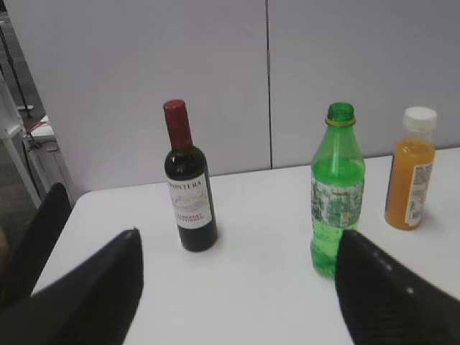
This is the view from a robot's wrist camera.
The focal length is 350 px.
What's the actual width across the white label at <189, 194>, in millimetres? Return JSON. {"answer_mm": 53}
